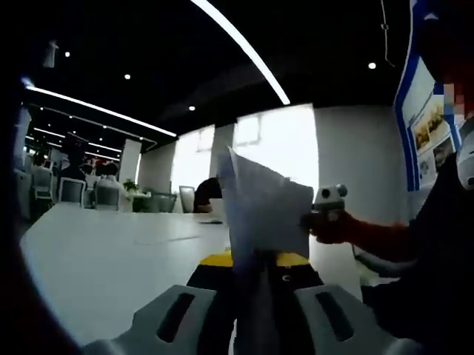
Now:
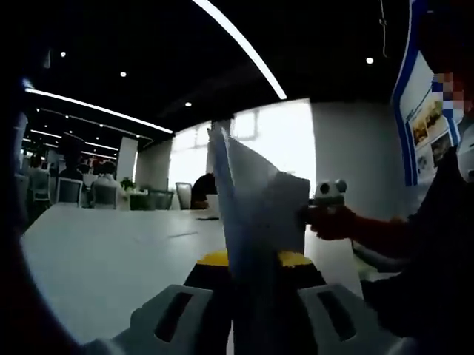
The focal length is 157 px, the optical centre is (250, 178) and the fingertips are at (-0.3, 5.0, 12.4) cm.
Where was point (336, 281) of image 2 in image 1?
[334, 282]
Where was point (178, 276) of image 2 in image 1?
[181, 277]
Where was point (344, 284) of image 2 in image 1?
[342, 285]
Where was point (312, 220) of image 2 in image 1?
[315, 225]
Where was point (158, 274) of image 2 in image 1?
[160, 275]
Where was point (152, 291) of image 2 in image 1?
[157, 293]
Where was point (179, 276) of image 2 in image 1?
[181, 277]
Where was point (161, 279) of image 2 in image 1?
[163, 280]
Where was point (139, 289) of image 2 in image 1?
[141, 289]
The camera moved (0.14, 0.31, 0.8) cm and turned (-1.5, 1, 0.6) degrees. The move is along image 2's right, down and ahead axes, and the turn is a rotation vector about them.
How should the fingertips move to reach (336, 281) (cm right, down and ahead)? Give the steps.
Same point in image 1: (334, 282)
Lens distortion: too large to triangulate
Depth by eye ≈ 22.7 cm
Right of the camera ≈ 17.3 cm
Down from the camera ≈ 20.8 cm
From the fingertips = (right, down, depth) - fingertips = (17.3, 20.8, 22.7) - (-0.3, 5.0, 12.4) = (17.6, 15.8, 10.3) cm
Would the fingertips close on that exact spot? no
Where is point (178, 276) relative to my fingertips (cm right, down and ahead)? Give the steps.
Same point in image 1: (181, 277)
Lens distortion: too large to triangulate
Depth by eye ≈ 23.6 cm
Right of the camera ≈ -14.0 cm
Down from the camera ≈ 19.3 cm
From the fingertips = (right, down, depth) - fingertips = (-14.0, 19.3, 23.6) - (-0.3, 5.0, 12.4) = (-13.7, 14.3, 11.2) cm
Would the fingertips close on that exact spot? no
